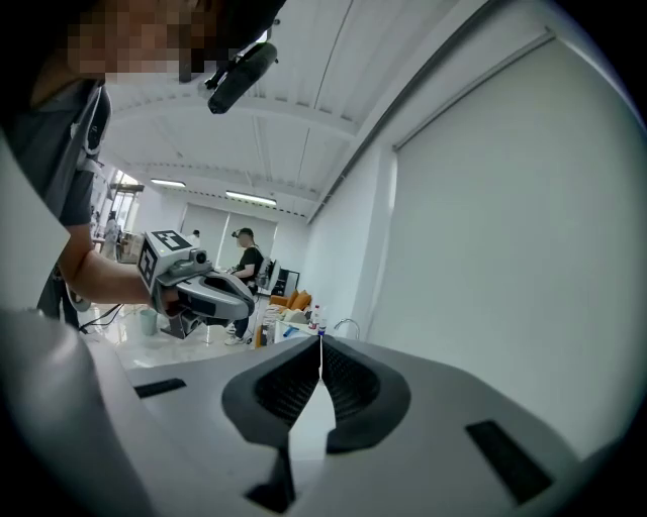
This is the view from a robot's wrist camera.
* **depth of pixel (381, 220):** 1.01 meters
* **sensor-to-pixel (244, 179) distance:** 2.21 meters
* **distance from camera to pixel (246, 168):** 2.07 meters
